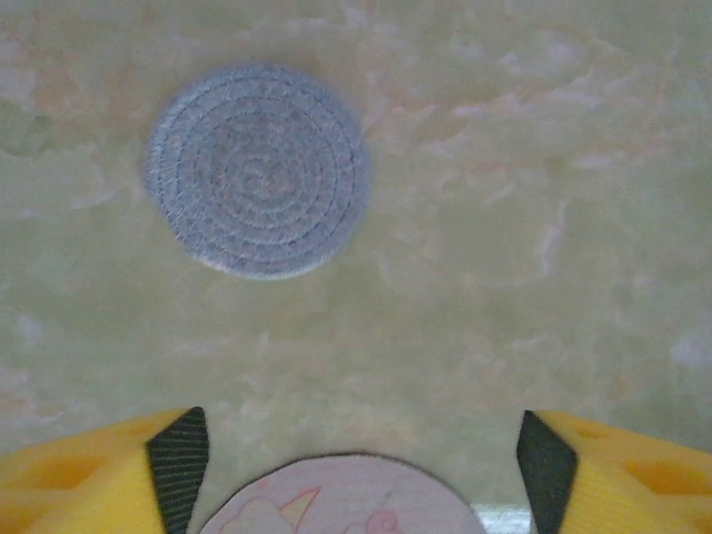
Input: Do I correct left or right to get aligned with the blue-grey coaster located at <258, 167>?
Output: Left
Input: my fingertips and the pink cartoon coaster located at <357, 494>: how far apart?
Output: 161 millimeters
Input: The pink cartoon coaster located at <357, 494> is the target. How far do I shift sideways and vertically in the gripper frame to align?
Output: Left: 2 millimeters, then down: 144 millimeters
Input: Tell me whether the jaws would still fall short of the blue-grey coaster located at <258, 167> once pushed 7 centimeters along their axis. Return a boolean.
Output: True
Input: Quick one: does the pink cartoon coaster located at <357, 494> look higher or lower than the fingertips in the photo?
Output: Lower
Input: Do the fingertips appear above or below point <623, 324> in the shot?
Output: Below
